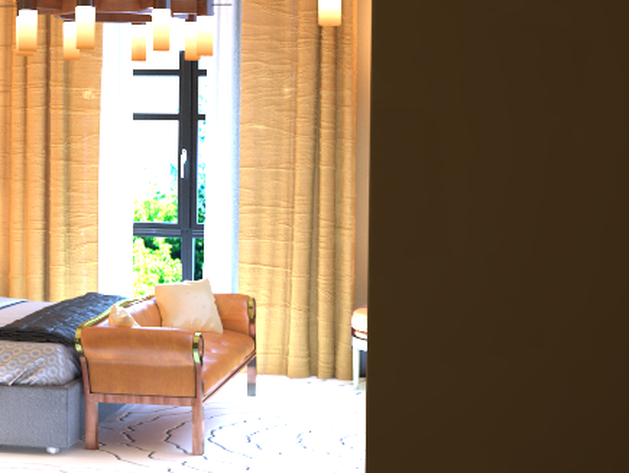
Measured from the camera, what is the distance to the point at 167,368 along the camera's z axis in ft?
20.3

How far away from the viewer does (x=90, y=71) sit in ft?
27.3

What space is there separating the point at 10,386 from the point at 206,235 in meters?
2.48

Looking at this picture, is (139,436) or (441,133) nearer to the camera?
(441,133)

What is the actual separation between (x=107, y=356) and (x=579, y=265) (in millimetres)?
3276

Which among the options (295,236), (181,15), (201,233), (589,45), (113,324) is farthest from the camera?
(201,233)

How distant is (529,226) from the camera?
3430 mm

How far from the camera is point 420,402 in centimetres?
350

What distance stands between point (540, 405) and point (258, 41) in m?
5.09

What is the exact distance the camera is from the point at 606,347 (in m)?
3.43

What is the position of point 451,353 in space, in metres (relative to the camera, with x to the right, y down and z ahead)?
(0.37, 0.31, 3.48)

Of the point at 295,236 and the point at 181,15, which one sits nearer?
the point at 181,15

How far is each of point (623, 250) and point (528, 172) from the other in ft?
1.05

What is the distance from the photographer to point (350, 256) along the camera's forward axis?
8.14 meters

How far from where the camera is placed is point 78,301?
7.14 metres

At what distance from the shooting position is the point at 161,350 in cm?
612

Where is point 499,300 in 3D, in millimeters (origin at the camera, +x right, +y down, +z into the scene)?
(493, 168, 3455)

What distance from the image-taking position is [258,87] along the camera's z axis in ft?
26.9

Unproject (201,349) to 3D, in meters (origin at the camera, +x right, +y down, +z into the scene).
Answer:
(-0.54, 0.54, 6.18)

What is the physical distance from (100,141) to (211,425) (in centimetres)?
239

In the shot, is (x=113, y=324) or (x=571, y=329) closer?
(x=571, y=329)

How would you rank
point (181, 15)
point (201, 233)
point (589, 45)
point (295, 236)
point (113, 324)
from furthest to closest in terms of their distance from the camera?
point (201, 233) → point (295, 236) → point (181, 15) → point (113, 324) → point (589, 45)

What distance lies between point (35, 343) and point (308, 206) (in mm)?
2464
